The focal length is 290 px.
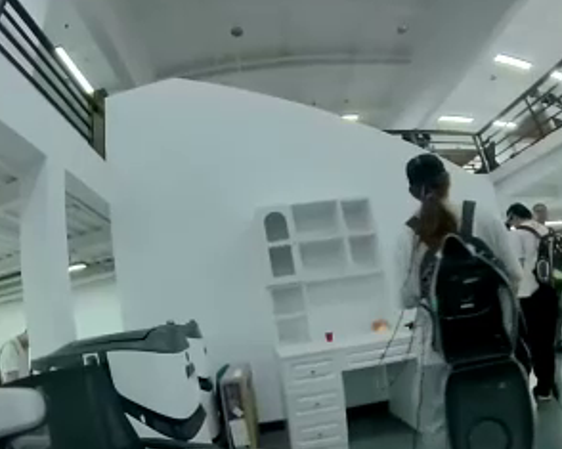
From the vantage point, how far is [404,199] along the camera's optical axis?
2737mm

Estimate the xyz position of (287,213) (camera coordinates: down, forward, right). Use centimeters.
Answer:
(-9.2, 234.3, 5.4)

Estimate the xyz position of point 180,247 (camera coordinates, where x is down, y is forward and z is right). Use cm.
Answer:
(17.4, 237.3, -85.3)

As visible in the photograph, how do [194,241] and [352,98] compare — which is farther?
[352,98]

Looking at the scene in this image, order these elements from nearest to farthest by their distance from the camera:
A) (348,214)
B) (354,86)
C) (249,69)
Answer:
(348,214), (249,69), (354,86)

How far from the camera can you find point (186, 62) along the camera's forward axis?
5379 mm

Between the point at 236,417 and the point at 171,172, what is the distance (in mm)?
2138

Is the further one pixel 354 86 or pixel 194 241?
pixel 354 86

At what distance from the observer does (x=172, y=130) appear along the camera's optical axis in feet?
8.923

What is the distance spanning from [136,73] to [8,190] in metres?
3.208

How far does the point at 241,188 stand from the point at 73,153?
142.6 centimetres

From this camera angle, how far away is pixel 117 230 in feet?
7.784

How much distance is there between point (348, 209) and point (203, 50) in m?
4.643

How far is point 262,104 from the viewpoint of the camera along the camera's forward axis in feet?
9.529

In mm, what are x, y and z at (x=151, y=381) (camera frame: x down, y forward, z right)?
(584, 905, -488)

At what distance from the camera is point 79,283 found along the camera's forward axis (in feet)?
12.908

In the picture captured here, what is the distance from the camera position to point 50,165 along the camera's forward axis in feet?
5.321

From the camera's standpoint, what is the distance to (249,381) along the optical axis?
1.843 meters

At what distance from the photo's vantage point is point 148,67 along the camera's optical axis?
5.019m

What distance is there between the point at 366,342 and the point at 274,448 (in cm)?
105.2

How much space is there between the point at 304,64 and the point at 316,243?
200.19 inches

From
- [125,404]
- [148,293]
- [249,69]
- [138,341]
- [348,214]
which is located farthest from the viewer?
[249,69]

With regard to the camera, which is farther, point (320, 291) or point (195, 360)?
point (320, 291)
